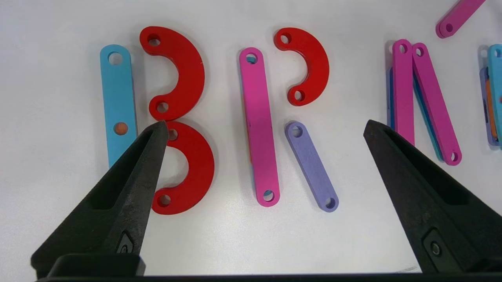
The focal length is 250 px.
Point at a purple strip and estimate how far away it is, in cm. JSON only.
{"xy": [311, 166], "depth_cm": 22.2}
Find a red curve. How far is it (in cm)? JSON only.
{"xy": [311, 64], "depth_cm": 22.3}
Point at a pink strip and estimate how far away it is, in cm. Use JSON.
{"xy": [259, 125], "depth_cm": 21.0}
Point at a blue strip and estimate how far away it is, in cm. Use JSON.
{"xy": [117, 101], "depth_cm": 18.0}
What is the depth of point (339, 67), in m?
0.238
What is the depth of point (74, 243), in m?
0.063
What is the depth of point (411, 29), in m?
0.259
